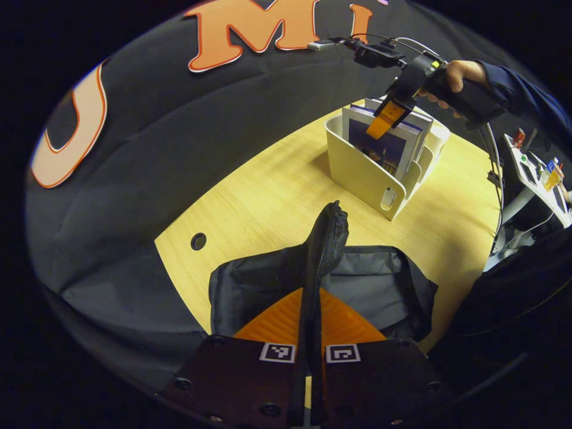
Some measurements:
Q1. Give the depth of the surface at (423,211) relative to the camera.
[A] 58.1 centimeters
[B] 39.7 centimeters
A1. [B]

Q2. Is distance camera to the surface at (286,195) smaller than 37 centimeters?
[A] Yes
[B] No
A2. [B]

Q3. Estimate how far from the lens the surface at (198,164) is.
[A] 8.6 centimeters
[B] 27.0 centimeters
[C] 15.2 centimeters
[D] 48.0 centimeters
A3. [D]

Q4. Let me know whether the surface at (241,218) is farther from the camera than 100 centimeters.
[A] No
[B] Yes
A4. [A]

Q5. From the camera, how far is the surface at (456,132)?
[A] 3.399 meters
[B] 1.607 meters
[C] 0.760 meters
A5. [C]

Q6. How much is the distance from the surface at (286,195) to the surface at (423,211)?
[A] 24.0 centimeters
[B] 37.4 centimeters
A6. [B]

